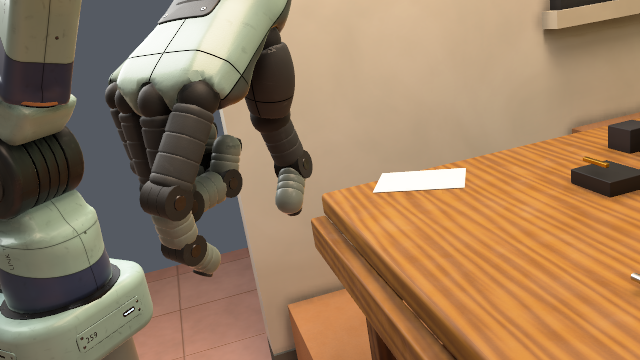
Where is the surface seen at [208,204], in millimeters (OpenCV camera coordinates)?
(-54, 12, 268)

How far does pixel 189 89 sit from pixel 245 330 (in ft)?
6.551

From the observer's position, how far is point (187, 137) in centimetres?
22.9

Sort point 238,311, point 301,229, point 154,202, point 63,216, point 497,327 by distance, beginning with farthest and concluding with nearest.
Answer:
point 238,311, point 301,229, point 63,216, point 497,327, point 154,202

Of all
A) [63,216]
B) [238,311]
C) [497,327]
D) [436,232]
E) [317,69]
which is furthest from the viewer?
[238,311]

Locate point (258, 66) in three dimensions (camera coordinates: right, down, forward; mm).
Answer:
(-30, -56, 273)

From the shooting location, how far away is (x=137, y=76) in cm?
24.6

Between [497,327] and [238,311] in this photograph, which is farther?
[238,311]

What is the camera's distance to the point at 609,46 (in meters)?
1.788

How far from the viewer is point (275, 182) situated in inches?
62.91

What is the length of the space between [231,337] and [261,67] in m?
1.950

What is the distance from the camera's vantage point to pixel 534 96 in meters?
1.759

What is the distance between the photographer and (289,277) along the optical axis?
168.5 cm

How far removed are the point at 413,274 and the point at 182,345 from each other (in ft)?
5.044

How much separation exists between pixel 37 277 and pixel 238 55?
2.041ft

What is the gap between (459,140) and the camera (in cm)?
172.6

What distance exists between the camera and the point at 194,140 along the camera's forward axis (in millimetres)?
231

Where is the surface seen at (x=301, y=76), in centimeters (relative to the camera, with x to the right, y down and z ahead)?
(-5.1, -28.6, 154.1)

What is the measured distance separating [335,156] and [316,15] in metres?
0.398

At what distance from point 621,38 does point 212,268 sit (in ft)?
6.263

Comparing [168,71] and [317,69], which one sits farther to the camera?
[317,69]

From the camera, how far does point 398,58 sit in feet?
5.265
